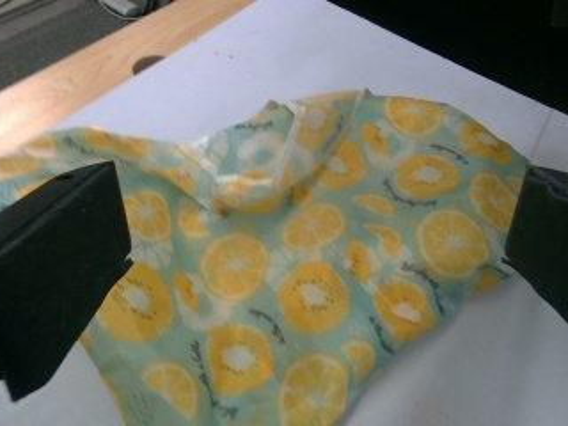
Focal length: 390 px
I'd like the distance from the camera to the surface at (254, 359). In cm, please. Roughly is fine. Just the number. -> 24
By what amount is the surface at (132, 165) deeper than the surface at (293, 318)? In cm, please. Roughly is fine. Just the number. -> 4
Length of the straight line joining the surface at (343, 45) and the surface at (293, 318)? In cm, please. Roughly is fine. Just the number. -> 38
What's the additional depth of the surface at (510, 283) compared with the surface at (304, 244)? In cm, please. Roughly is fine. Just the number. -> 5
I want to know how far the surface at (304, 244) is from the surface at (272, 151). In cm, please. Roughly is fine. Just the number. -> 9
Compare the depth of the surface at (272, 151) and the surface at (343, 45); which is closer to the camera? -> surface at (272, 151)
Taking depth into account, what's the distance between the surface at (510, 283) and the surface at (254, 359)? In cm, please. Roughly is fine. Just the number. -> 23
